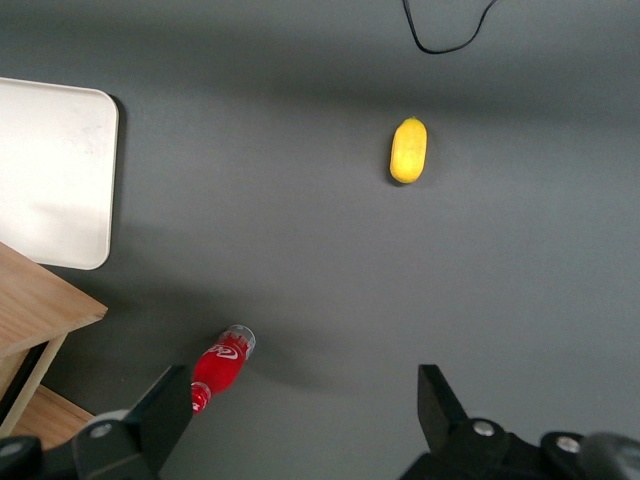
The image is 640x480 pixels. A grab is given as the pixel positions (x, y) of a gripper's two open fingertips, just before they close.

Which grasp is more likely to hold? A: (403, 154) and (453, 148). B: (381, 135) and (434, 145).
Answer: B

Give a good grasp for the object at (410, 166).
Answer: [[383, 148], [428, 154]]

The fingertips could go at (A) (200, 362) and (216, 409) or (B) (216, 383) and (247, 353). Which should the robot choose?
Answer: A

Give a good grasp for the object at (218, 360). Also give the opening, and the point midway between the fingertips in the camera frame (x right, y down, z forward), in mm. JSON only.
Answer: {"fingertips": [[196, 369], [224, 397]], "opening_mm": 46, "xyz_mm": [-134, 168, 451]}

